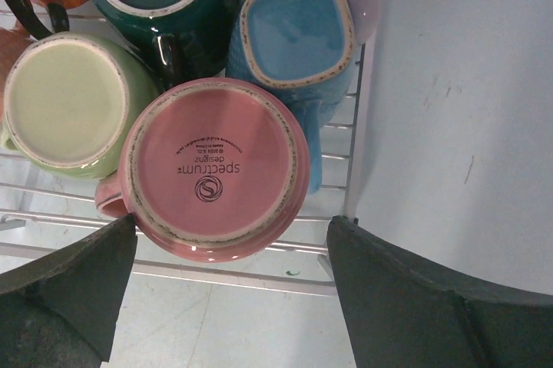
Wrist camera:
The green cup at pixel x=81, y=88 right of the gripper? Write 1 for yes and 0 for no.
0
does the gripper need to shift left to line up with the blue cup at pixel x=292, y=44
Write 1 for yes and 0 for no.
0
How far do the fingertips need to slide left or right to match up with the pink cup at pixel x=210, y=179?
It's 0.8 cm left.
